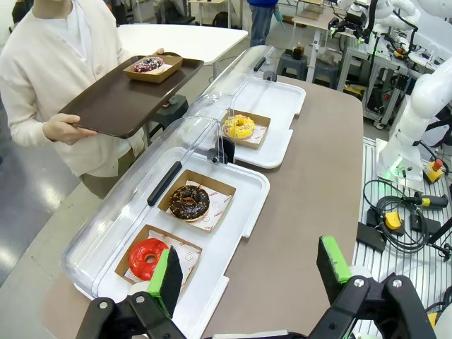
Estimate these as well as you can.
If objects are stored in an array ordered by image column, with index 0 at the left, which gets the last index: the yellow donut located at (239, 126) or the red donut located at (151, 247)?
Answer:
the yellow donut
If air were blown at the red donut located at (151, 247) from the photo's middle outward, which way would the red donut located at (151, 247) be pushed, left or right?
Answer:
left
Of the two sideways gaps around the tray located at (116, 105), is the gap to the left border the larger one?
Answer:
no
